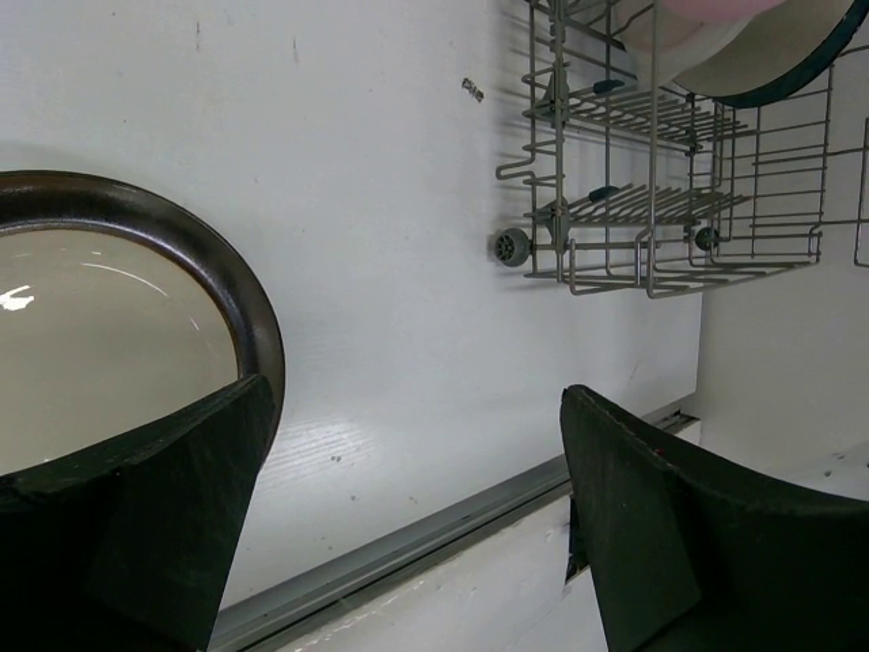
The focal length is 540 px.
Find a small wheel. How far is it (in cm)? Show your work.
Location: (511, 243)
Opposite edges: (512, 228), (512, 266)
Size in pixels = 266 − 228 = 38 px
Physical size ≈ 3.4 cm
Depth = focal length × physical size / size in pixels = 540 × 3.4 / 38 = 48.3 cm
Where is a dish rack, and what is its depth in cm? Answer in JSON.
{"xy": [740, 218], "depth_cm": 78.5}
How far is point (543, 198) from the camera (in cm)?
55.0
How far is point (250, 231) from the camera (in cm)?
35.1
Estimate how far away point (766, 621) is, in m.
0.061
